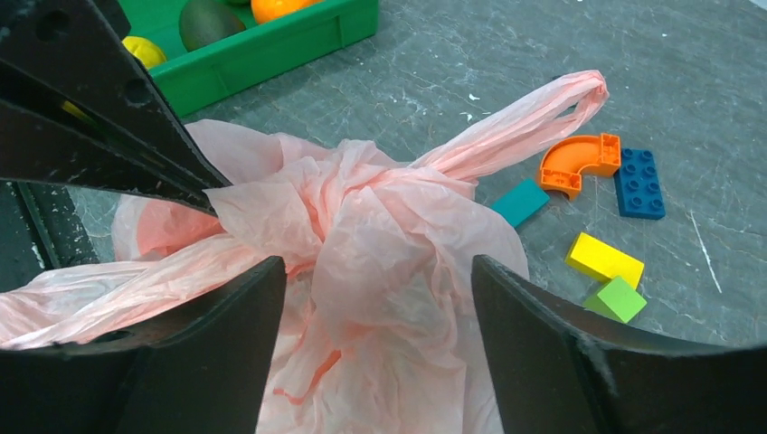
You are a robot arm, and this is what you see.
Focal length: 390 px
(1) how much left or right till im lined up with the blue brick @ column 638, row 184
(Unit: centimetres) Digits only. Positive means left.
Solution: -21
(2) Tell me how much farther the gripper must advance to line up with the blue brick @ column 638, row 184. (Unit: centimetres) Digits only.
Solution: 14
(3) The plastic bag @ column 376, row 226: how far in front of the fingers, along the direction the hand points? (Unit: centimetres) Digits only.
Solution: 1
(4) Is my end effector aligned on the plastic bag inside 3 centimeters? Return a boolean.
Solution: True
